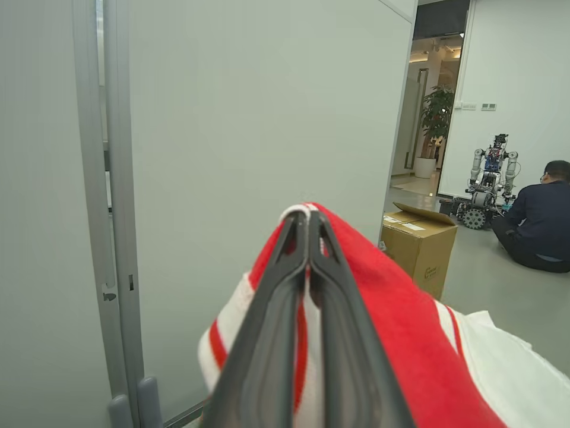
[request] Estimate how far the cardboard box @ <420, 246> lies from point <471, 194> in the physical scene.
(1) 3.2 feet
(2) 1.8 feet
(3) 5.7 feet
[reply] 3
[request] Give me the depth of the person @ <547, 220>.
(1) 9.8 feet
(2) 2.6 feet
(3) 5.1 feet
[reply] 3
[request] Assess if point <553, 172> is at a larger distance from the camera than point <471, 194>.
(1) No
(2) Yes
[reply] 1
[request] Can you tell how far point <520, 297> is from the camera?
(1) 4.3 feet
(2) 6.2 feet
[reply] 1
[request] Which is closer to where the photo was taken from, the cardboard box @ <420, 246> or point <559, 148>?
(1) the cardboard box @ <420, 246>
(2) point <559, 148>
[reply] 1
